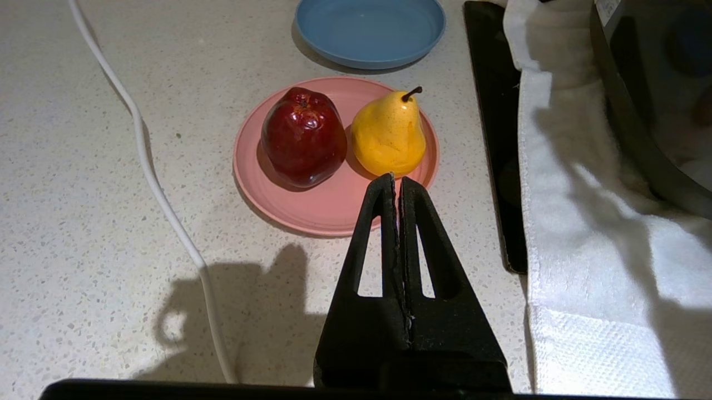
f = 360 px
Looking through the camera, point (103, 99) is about 16.1 inches away.
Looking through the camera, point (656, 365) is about 10.8 inches away.
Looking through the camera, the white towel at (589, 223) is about 13.3 inches away.
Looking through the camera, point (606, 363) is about 10.8 inches away.
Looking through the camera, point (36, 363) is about 10.4 inches away.
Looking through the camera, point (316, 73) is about 17.7 inches away.
